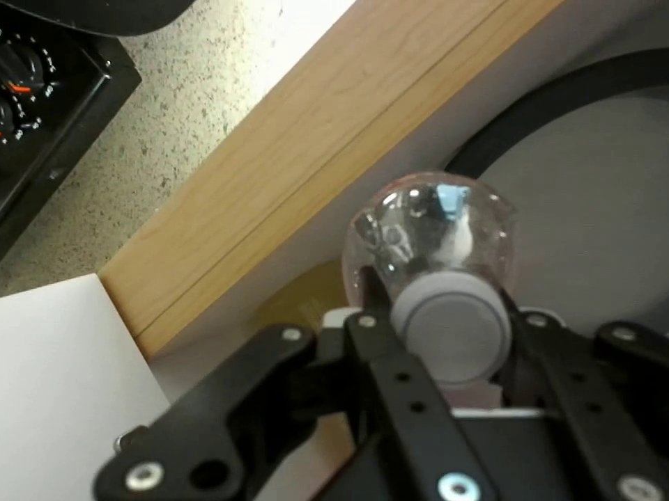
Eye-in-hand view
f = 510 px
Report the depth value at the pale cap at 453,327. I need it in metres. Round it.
Maybe 0.14 m.
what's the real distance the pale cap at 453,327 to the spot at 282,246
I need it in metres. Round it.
My estimate is 0.16 m.
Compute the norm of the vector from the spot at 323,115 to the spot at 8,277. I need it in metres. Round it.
Best guess: 0.80 m.
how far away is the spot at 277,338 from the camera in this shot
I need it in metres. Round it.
0.12 m.
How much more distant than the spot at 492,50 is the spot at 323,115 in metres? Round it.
0.03 m farther.
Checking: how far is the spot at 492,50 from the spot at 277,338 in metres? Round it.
roughly 0.17 m
